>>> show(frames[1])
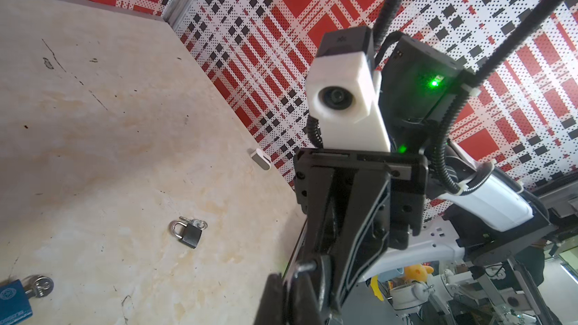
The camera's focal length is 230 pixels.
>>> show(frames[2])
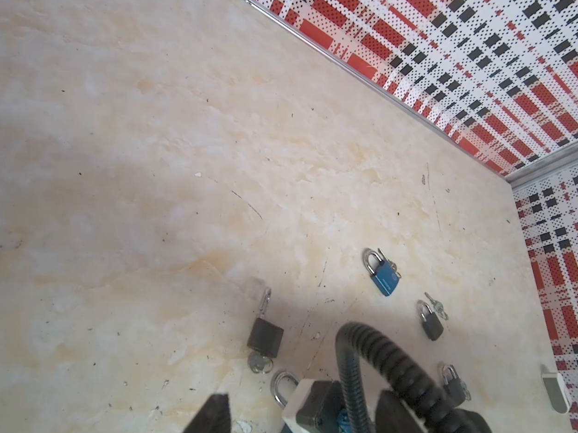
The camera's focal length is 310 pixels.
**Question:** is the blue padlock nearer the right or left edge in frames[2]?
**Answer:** Right.

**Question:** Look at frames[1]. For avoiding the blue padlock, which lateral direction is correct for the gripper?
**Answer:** Right.

